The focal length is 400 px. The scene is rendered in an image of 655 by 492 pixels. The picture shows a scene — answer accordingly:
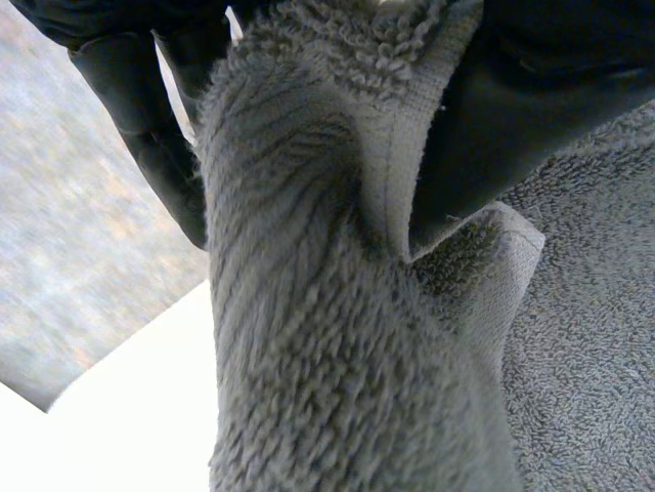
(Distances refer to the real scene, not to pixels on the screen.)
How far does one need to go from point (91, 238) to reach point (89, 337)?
0.510 ft

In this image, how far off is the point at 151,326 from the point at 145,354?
2.57 inches

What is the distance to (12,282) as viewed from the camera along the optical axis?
21.22 inches

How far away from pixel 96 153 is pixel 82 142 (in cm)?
2.0

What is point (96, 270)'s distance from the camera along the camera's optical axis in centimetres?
58.0

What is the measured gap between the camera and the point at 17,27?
18.15 inches

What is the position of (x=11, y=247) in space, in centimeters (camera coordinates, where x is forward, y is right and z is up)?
(52.6, -41.9, 0.3)

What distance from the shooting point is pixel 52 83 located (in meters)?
0.493

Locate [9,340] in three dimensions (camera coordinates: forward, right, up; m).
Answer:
(0.557, -0.446, -0.128)

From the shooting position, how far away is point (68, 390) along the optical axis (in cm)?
60.0

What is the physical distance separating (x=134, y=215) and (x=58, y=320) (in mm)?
186

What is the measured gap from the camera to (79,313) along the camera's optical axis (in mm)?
586

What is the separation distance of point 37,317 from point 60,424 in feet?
0.501

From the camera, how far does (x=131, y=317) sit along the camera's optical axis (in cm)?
61.9

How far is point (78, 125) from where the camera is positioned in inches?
20.49

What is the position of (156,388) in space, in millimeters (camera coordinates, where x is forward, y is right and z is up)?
(480, -207, -168)

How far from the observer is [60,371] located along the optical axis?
598 millimetres

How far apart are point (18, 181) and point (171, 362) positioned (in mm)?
302
